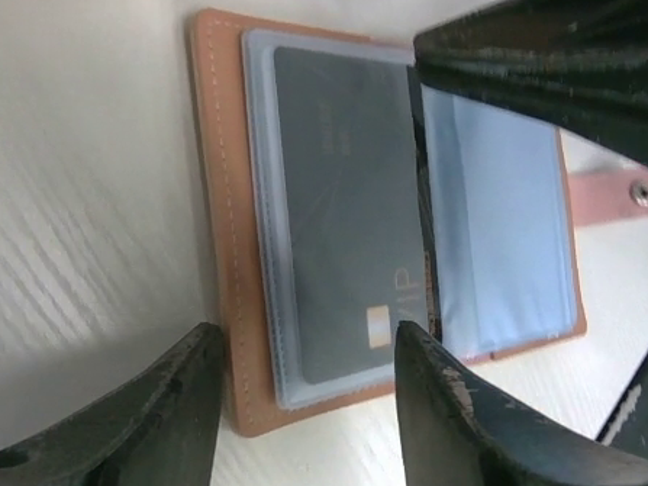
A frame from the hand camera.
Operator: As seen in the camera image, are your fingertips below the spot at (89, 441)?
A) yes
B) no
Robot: B) no
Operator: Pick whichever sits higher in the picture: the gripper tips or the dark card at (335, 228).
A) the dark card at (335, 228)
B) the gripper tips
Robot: A) the dark card at (335, 228)
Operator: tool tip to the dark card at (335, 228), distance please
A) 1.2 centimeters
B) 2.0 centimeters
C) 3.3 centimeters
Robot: C) 3.3 centimeters
